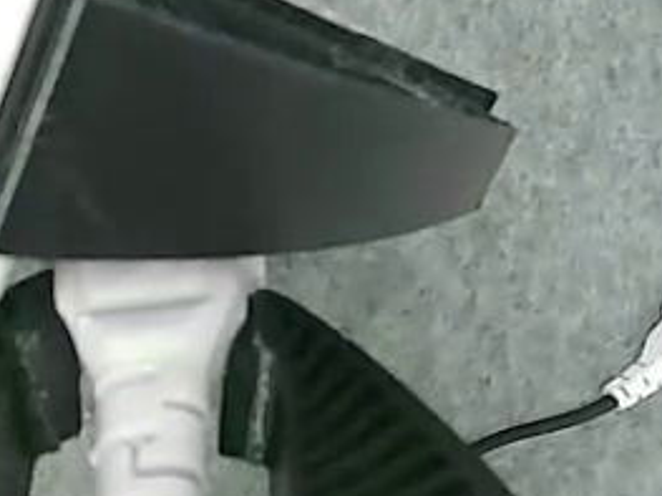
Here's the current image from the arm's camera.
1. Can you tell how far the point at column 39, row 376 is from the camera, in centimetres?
Around 11.7 centimetres.
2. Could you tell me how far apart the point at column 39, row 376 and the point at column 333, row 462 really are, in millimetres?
Around 33 millimetres.
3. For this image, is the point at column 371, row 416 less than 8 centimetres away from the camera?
No.
